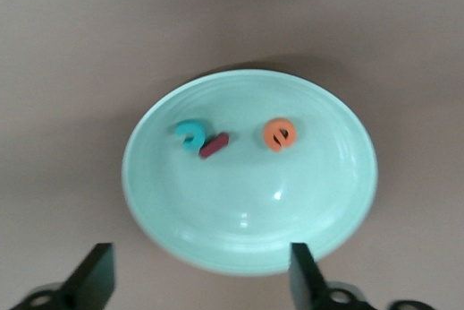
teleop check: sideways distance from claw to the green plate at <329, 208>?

4.0 inches right

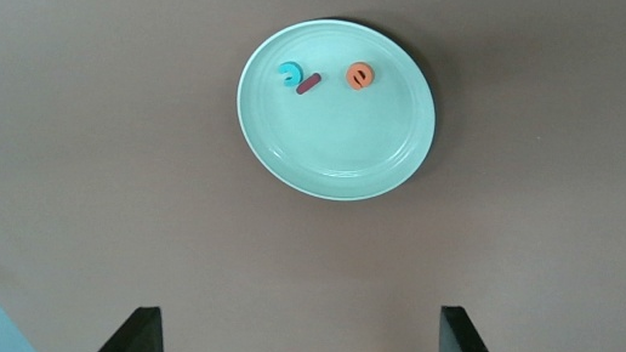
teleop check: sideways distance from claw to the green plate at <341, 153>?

0.8 inches right

